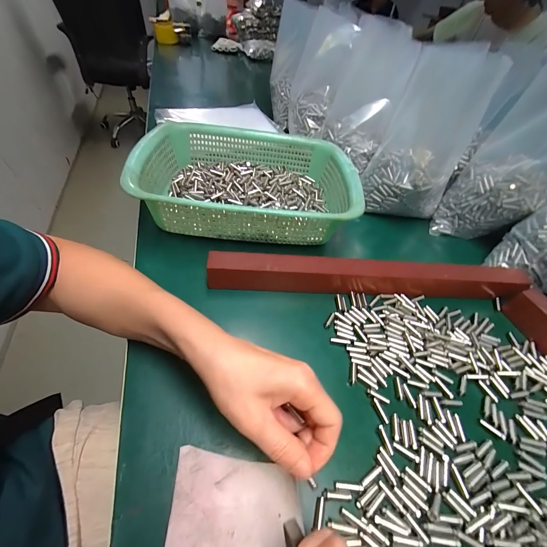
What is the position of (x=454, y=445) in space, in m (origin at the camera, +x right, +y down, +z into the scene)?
(0.155, 0.147, 0.220)

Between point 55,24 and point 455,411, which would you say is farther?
point 55,24

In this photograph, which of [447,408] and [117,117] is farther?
[117,117]

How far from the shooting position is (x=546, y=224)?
32.6 centimetres

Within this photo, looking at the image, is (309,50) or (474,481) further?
(309,50)

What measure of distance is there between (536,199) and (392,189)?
18.7cm

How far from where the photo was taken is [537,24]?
938mm

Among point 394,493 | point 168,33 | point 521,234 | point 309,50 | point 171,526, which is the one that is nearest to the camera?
point 171,526

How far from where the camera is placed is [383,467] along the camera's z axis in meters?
0.204

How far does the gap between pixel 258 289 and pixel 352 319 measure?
11.5cm

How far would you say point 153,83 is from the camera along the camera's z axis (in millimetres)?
738

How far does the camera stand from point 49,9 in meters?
1.220

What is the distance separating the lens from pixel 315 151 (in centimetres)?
44.4

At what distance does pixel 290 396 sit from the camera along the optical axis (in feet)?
0.574

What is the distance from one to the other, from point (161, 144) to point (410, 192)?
0.379 metres

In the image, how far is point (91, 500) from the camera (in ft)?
0.997

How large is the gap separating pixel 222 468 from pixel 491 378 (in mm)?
275

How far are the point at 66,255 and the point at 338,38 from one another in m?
0.592

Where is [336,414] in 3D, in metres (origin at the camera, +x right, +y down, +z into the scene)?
(0.043, 0.096, 0.176)

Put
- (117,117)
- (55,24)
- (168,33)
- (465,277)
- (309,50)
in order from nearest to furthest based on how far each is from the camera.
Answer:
(465,277)
(309,50)
(168,33)
(55,24)
(117,117)

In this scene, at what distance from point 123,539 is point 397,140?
0.558m

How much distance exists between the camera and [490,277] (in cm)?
31.1

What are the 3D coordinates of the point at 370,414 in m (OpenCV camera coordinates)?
(0.088, 0.128, 0.233)
